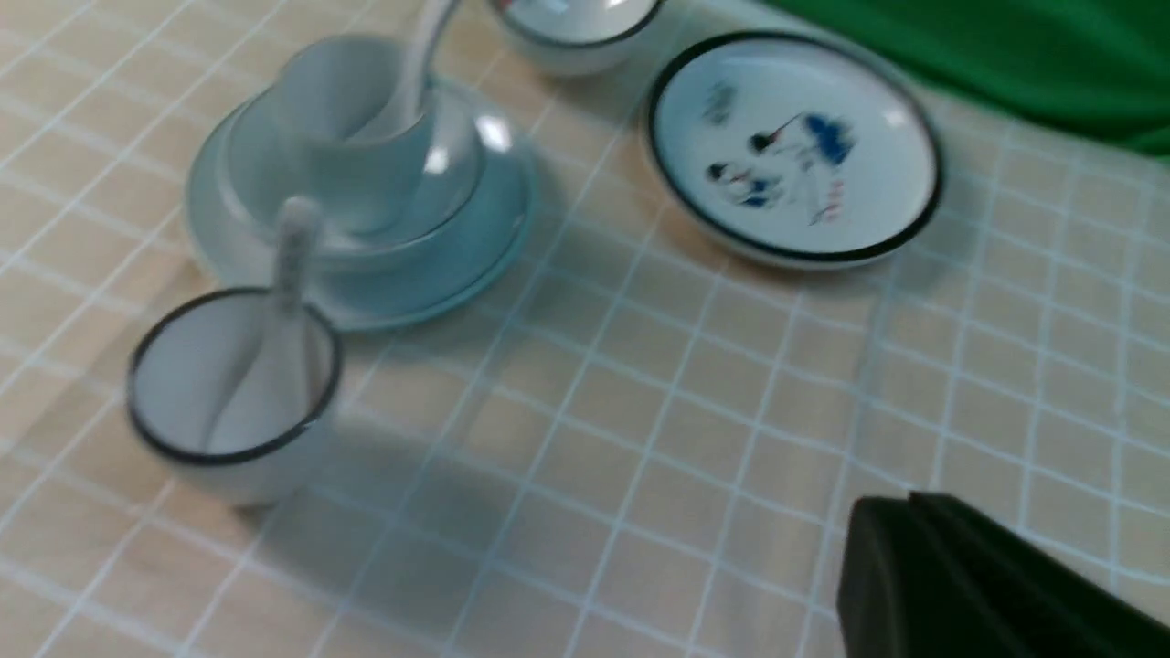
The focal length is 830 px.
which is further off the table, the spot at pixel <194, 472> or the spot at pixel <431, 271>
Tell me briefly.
The spot at pixel <194, 472> is higher.
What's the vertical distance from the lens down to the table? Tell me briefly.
It's 364 mm up.
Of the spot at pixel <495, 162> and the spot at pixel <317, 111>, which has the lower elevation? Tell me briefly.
It's the spot at pixel <495, 162>.
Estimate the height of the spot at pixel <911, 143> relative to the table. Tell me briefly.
It's 21 mm up.
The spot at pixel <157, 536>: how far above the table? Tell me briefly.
Its height is 0 mm.
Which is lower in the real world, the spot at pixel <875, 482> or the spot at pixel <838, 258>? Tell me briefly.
The spot at pixel <875, 482> is lower.
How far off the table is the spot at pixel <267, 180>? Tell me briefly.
It's 20 mm up.
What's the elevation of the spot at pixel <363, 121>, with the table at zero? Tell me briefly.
It's 71 mm up.
